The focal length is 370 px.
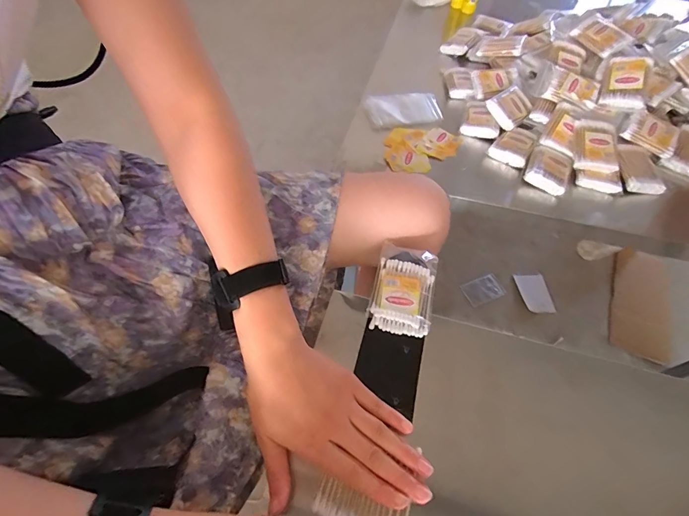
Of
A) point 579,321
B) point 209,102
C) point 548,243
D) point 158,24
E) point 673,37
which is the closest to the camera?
point 158,24

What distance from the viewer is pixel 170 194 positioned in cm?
36.8

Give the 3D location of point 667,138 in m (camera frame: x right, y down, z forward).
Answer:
(0.458, -0.169, 0.521)

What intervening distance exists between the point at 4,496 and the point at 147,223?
22.3cm

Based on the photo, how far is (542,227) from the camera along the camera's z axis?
105.2 cm

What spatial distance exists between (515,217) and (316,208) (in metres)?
0.845

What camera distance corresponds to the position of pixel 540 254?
3.351ft

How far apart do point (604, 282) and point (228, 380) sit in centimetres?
102.0

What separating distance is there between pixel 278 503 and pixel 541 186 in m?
0.484

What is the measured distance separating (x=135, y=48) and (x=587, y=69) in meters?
0.637

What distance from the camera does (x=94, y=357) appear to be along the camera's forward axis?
1.104ft

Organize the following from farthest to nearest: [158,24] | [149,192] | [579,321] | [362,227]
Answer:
1. [579,321]
2. [362,227]
3. [149,192]
4. [158,24]

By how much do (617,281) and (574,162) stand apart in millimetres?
629

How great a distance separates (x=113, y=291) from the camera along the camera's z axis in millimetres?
332

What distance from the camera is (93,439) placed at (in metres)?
0.332

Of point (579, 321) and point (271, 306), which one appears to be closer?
point (271, 306)

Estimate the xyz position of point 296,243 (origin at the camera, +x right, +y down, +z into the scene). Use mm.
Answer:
(-51, -16, 389)

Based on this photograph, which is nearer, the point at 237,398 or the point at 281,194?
the point at 237,398

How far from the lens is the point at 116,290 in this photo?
33.4cm

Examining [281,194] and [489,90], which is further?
[489,90]

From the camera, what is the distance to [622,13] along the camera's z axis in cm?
61.0

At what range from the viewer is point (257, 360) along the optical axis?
303mm

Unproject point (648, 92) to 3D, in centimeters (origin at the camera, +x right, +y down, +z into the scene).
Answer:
(44.7, -24.5, 54.1)
